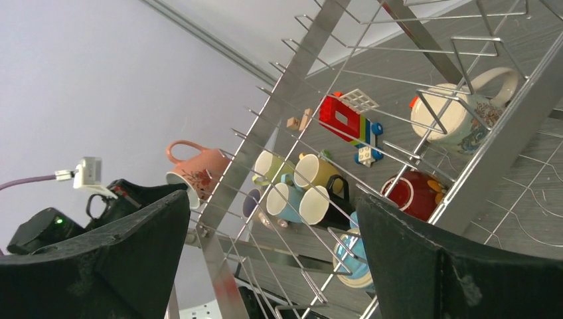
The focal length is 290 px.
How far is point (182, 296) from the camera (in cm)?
86.7
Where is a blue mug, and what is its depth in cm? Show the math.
Location: (278, 209)
Edge pixels: (284, 218), (287, 173)
Apparent span = √((287 − 284)² + (218 − 173)²) = 45 px
Physical span ≈ 11.5 cm
Distance = focal length × physical span / apparent span = 290 × 11.5 / 45 = 74.1 cm
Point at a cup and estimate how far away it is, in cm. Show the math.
Location: (198, 171)
Edge pixels: (176, 184), (211, 149)
Apparent span = √((211 − 176)² + (184 − 149)²) = 49 px
Physical span ≈ 9.1 cm
Distance = focal length × physical span / apparent span = 290 × 9.1 / 49 = 53.9 cm
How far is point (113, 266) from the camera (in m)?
0.082
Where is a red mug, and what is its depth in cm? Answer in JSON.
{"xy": [417, 193], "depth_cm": 41.0}
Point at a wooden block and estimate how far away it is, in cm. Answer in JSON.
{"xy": [292, 121], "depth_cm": 93.2}
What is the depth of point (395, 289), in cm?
10.1
